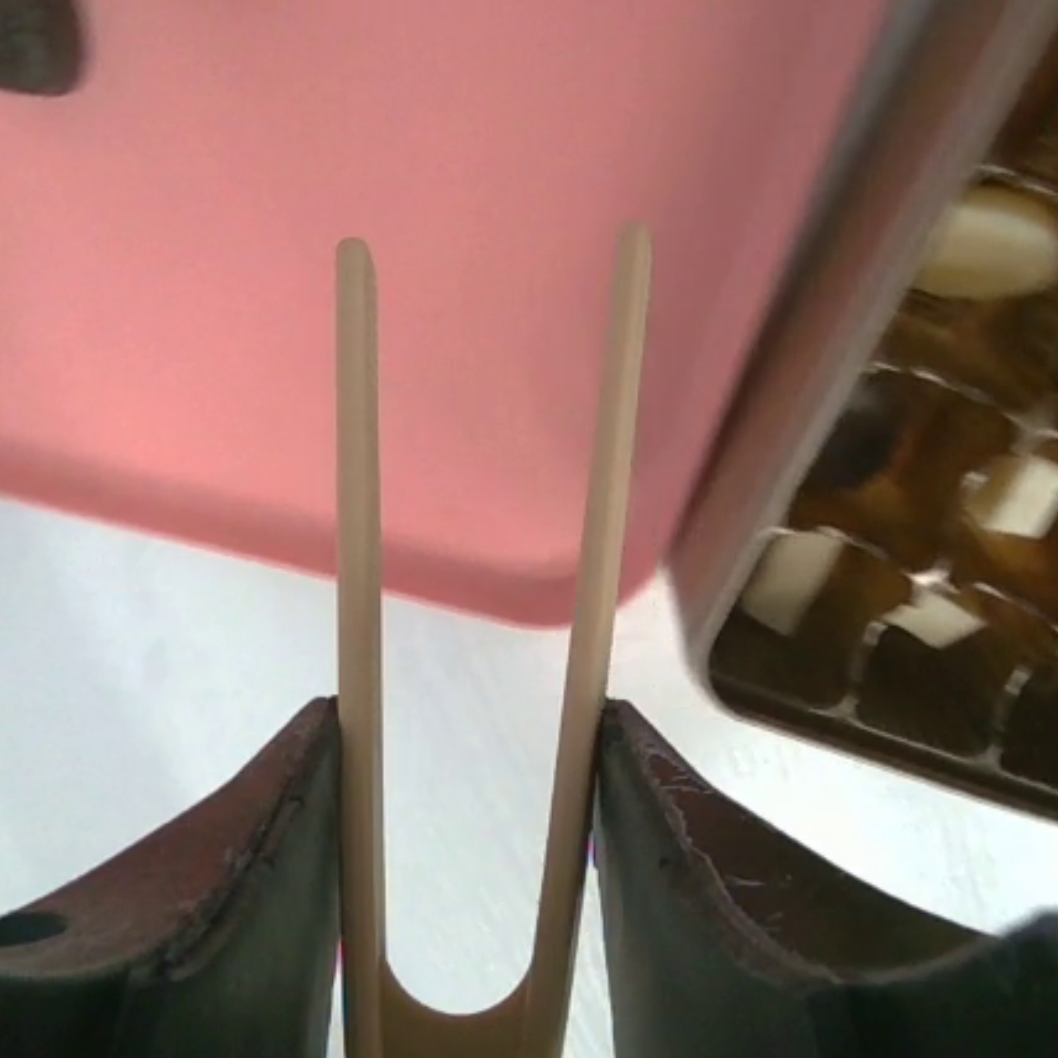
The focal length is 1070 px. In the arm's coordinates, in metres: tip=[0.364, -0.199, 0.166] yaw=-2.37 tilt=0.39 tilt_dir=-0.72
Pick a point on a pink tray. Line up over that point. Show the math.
Pink tray: pixel (95, 228)
Where the gripper would land: (494, 389)
Error right in the image ≈ -0.101 m
Error up in the image ≈ 0.041 m
Image right, in the arm's axes = (cos(yaw), sin(yaw)) = (cos(-2.37), sin(-2.37)) = (-0.717, -0.697)
Image up, in the arm's axes = (-sin(yaw), cos(yaw)) = (0.697, -0.717)
Move = error right × image right + error up × image up = -0.101 × (-0.717, -0.697) + 0.041 × (0.697, -0.717) = (0.101, 0.041) m
Goal = tip + move = (0.364, -0.199) + (0.101, 0.041) = (0.465, -0.158) m
Length of the move = √(0.101² + 0.041²) = 0.109 m
Already lined up (within 0.02 m)? 0.109 ≥ 0.02, so no
